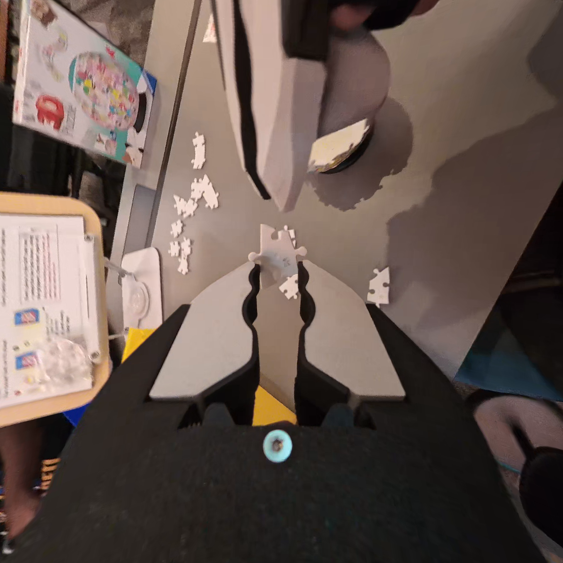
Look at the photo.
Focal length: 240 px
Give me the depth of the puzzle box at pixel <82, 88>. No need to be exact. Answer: 43 centimetres.
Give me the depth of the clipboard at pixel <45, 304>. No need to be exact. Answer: 37 centimetres.
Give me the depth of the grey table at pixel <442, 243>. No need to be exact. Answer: 24 centimetres.
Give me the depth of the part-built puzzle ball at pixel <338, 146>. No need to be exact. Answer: 23 centimetres.
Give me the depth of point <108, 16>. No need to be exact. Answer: 209 centimetres.
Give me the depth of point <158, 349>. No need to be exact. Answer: 8 centimetres.
